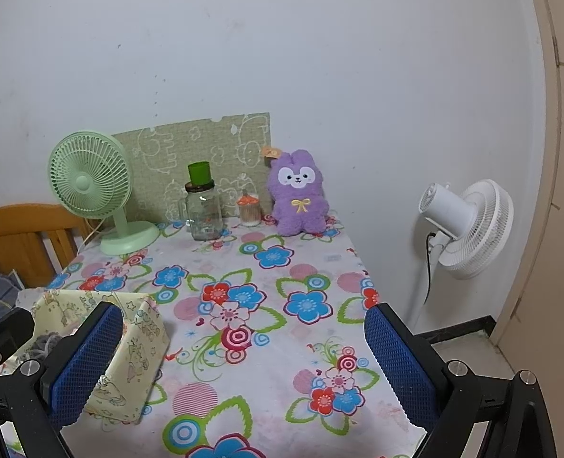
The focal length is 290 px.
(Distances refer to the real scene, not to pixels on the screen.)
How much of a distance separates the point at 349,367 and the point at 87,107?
0.890 metres

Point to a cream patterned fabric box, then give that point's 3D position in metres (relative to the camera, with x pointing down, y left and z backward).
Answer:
[131, 352], at (0.144, 0.166, -0.280)

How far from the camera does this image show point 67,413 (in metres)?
0.055

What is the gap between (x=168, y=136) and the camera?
723 millimetres

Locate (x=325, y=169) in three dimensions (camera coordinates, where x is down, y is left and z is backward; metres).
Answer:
(-0.163, -0.121, -0.792)

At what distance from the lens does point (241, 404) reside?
0.306 metres

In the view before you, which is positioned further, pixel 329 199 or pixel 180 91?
pixel 329 199

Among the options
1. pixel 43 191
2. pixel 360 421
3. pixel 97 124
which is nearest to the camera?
pixel 360 421

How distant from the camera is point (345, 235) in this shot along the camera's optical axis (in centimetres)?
68.4

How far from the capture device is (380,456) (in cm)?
22.9

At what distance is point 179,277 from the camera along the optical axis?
22.08 inches

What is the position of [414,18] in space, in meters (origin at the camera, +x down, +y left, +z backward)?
(-0.589, -0.406, -0.616)

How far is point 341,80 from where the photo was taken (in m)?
0.692

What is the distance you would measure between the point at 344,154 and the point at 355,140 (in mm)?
48

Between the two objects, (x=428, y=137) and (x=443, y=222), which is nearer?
(x=443, y=222)

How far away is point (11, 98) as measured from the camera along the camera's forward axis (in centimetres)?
58.2

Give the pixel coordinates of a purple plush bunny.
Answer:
(299, 193)

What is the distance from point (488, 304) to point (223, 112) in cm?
137.6

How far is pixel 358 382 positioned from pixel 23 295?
937 millimetres

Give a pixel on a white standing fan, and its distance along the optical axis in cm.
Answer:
(466, 229), 67.2 cm
